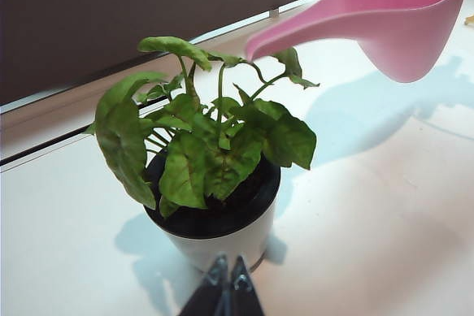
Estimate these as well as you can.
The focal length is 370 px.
Q: if the hand moves 20 in straight ahead, does it still fall short of the plant pot at (233, 228)
1. No
2. Yes
A: 1.
